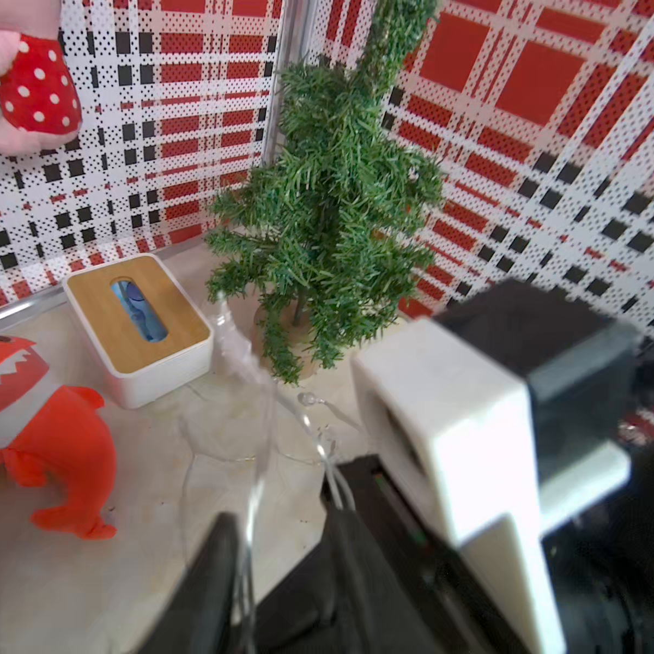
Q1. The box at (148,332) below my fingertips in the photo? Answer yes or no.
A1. no

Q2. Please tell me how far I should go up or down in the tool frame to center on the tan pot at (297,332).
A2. down 12.2 centimetres

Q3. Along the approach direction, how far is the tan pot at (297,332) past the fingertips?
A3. around 32.9 centimetres

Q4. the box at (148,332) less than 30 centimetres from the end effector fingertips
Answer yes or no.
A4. no

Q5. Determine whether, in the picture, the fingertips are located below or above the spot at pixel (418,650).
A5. above

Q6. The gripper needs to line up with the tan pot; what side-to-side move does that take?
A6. right 1.8 centimetres

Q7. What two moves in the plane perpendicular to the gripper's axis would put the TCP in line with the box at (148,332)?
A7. left 15.8 centimetres; down 11.7 centimetres

